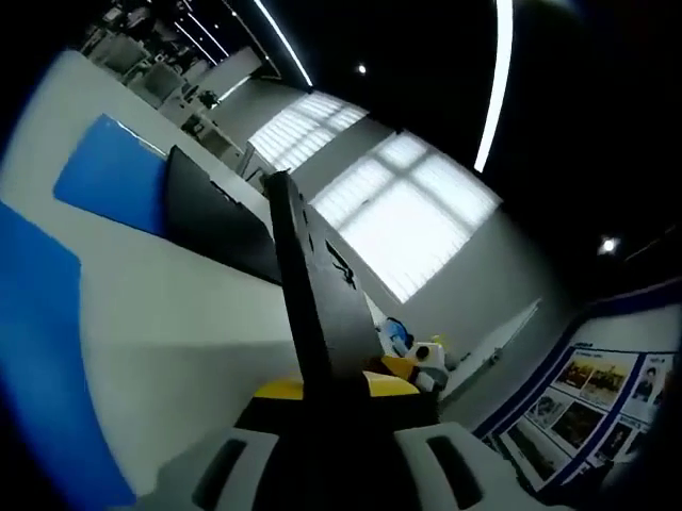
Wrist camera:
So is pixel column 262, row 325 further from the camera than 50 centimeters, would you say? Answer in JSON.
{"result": false}
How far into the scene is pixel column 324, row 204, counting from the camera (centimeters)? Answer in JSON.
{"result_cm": 277.1}
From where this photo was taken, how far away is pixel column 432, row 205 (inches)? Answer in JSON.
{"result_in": 91.7}
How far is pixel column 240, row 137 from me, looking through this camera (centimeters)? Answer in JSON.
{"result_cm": 378.8}
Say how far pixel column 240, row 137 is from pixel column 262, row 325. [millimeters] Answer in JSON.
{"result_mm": 4933}
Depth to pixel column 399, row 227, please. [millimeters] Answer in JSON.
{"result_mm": 2408}
